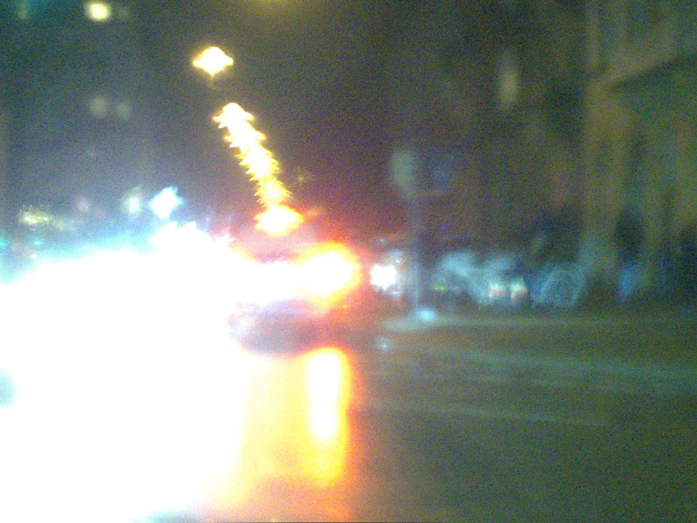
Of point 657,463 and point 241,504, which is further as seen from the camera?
point 657,463

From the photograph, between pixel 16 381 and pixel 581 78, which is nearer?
pixel 16 381

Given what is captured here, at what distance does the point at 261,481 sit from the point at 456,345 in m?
12.1

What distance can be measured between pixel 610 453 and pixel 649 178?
2666 centimetres

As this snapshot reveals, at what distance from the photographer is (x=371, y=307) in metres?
30.9

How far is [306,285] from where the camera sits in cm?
2357

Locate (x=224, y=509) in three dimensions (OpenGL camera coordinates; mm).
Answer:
(-654, -1296, -7853)

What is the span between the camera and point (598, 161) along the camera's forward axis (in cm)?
4071

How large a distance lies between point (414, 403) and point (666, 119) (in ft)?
68.0

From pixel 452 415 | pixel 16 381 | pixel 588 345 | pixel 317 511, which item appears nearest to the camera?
pixel 317 511

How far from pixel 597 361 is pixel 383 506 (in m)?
10.3

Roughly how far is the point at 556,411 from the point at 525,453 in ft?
10.4

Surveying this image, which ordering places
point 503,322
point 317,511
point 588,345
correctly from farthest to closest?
1. point 503,322
2. point 588,345
3. point 317,511

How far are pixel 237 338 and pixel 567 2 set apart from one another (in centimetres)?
2367

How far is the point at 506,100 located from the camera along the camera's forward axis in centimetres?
5266

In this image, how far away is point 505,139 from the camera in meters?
52.6

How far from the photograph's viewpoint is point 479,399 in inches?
543

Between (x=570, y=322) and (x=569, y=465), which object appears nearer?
(x=569, y=465)

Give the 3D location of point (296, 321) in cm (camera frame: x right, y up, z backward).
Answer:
(-82, -95, -2355)

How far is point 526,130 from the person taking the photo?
52.4 meters

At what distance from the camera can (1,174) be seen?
70046 mm

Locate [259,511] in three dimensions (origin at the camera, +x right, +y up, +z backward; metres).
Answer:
(-0.46, -1.29, -7.74)

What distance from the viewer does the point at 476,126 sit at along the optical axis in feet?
197
